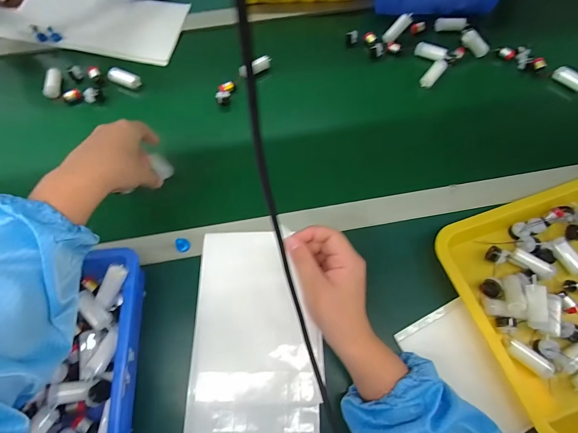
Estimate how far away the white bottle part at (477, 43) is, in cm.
58.9
